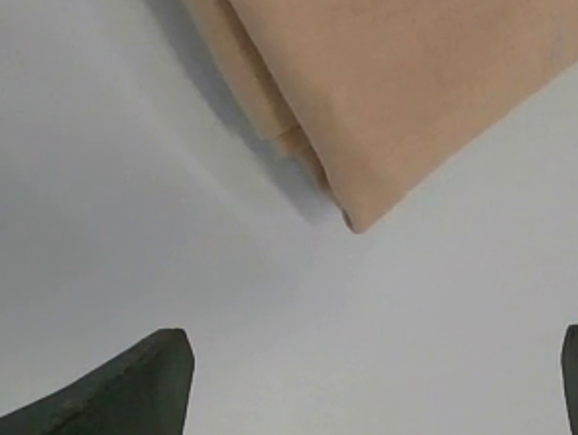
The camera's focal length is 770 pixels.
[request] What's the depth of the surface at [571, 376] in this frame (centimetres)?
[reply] Roughly 14.0 cm.
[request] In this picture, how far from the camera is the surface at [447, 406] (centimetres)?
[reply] Approximately 23.8 cm.
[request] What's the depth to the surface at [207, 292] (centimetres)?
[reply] Depth: 20.7 cm.
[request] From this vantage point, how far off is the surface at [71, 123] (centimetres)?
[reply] The depth is 18.6 cm.
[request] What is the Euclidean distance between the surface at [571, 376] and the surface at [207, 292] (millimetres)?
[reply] Roughly 101 mm in a straight line.
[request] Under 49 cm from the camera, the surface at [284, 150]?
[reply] Yes
